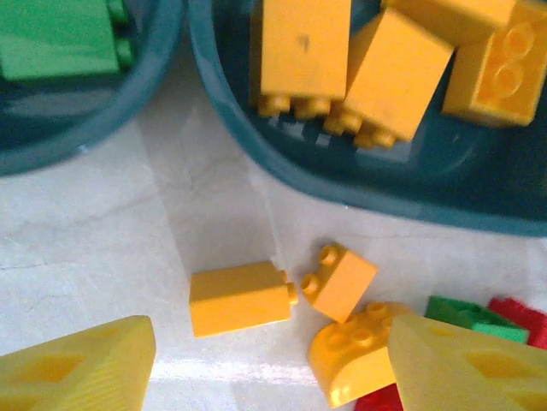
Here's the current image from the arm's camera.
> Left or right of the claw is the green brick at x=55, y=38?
Left.
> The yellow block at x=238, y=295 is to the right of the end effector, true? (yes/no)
no
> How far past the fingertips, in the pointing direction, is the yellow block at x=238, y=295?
About 3.3 centimetres.
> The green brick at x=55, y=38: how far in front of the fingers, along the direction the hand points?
That'd be 6.2 centimetres.
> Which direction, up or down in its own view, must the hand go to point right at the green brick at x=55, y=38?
I'd say up.
